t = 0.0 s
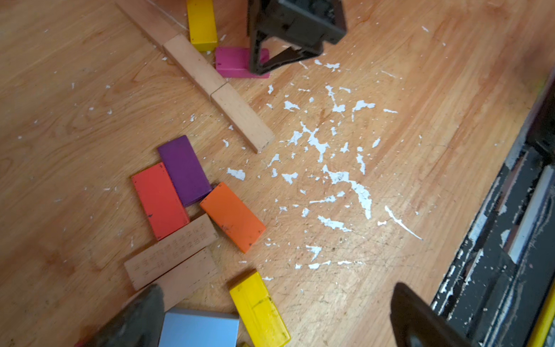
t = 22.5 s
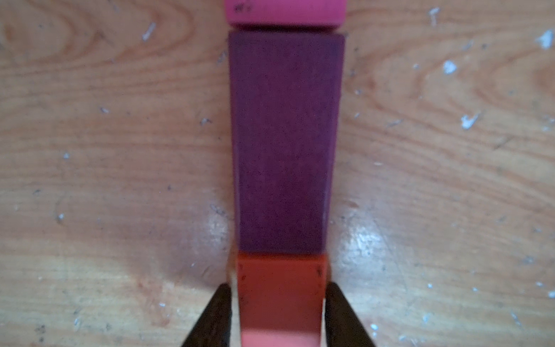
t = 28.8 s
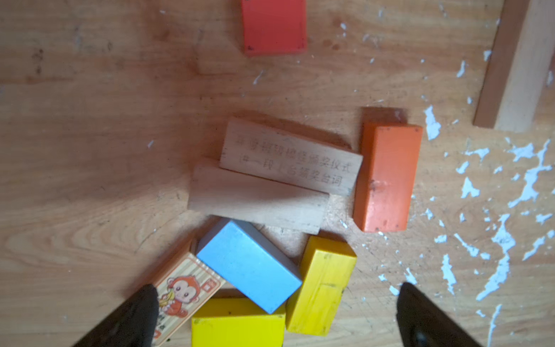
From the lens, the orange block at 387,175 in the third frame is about 0.137 m away.
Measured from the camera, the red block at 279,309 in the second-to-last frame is 0.082 m away.
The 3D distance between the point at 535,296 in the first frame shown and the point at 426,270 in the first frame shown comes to 0.132 m.
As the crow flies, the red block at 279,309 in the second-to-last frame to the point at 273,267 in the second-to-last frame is 0.016 m.
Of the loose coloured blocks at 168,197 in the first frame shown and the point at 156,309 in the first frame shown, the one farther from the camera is the loose coloured blocks at 168,197 in the first frame shown.
